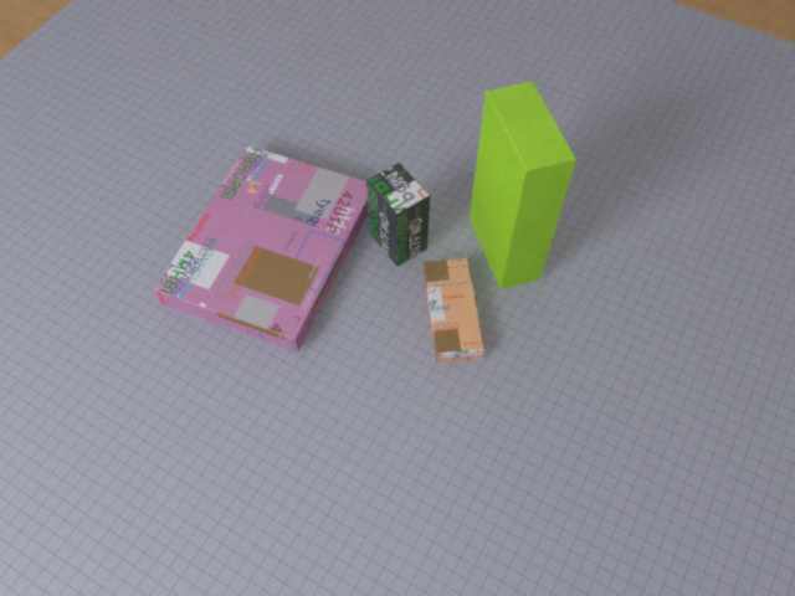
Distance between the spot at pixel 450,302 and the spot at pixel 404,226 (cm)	7
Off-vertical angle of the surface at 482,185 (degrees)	0
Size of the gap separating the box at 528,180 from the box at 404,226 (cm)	5
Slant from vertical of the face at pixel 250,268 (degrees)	90
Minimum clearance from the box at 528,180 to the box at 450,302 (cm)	2
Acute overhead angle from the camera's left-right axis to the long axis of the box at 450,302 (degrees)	84
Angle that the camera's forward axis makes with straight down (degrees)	31
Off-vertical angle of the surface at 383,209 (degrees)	1
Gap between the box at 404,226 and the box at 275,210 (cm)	1
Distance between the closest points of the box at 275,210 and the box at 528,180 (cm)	9
